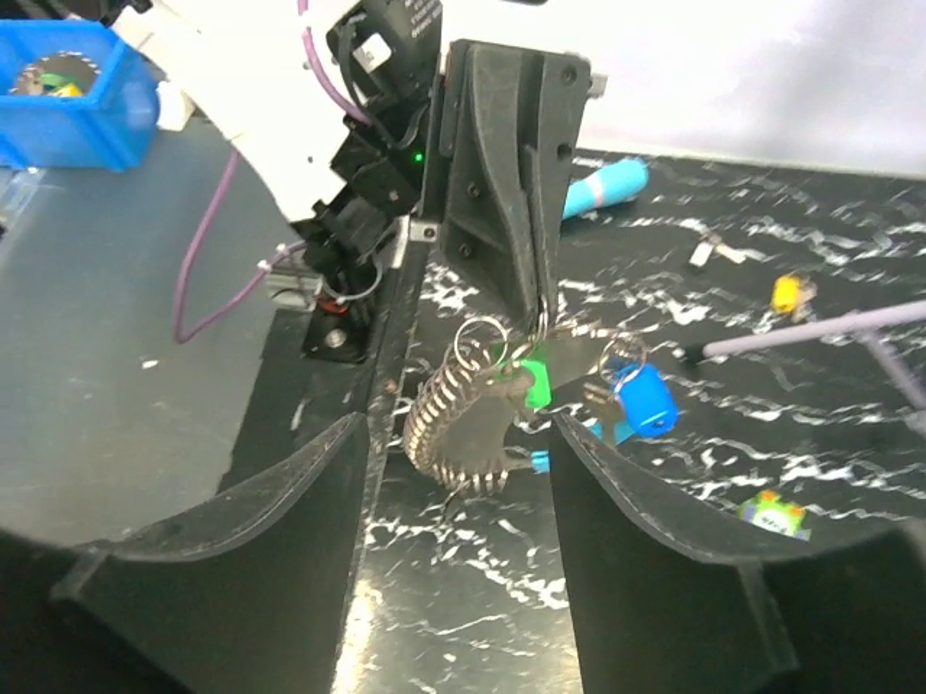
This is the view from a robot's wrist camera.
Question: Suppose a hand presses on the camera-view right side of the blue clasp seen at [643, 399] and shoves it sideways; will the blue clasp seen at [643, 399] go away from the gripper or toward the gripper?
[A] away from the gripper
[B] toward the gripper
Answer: [B]

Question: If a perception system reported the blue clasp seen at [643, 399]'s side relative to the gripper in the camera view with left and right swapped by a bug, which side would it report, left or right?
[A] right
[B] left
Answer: [B]

